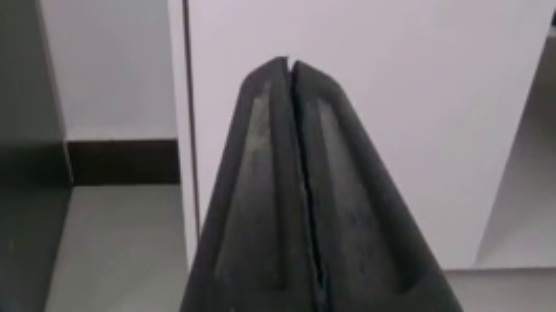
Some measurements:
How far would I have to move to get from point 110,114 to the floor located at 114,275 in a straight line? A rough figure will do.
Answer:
around 19 centimeters
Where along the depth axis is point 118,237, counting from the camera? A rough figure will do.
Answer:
around 84 centimeters
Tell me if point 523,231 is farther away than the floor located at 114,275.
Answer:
no
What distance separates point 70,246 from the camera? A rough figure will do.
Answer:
around 82 centimeters
